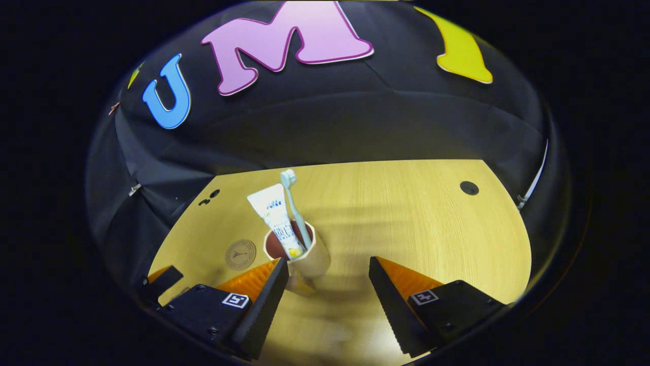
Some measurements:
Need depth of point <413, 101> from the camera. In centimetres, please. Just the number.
27
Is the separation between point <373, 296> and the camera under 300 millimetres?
Yes.
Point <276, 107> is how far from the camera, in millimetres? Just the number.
334
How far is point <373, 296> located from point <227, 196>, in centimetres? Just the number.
56
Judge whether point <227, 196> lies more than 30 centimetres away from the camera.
Yes.
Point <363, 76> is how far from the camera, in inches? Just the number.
10
